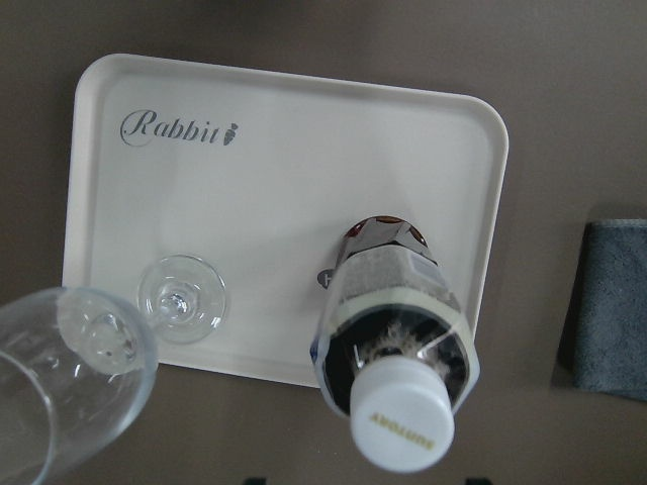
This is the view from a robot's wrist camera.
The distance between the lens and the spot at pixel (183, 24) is 0.337 metres.
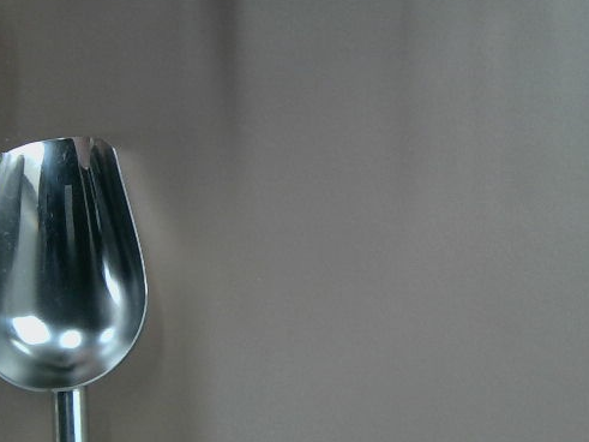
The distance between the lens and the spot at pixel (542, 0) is 0.353 metres.
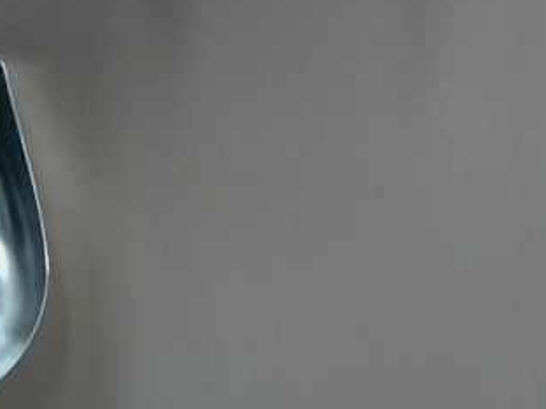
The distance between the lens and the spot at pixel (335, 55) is 0.351 metres.
